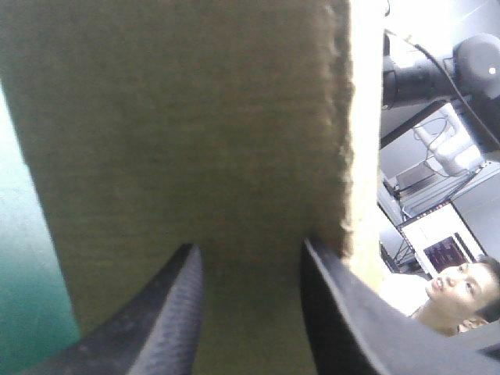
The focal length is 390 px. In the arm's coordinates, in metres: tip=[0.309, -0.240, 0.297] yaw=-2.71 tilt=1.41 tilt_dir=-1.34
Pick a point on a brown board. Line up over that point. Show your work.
Brown board: pixel (188, 117)
Going straight down, the gripper lands at: (251, 269)
Gap right in the picture ≈ -0.045 m
Gap up in the picture ≈ 0.020 m
Picture right, in the arm's axes = (cos(yaw), sin(yaw)) = (cos(-2.71), sin(-2.71)) = (-0.908, -0.418)
Picture up, in the arm's axes = (-sin(yaw), cos(yaw)) = (0.418, -0.908)
Move = gap right * picture right + gap up * picture up = -0.045 * (-0.908, -0.418) + 0.020 * (0.418, -0.908) = (0.049, 0.001) m
Goal = tip + move = (0.309, -0.240) + (0.049, 0.001) = (0.358, -0.239) m
Length of the move = sqrt(0.049^2 + 0.001^2) = 0.049 m
Lined up before the move (within 0.02 m)? 0.049 >= 0.02, so no
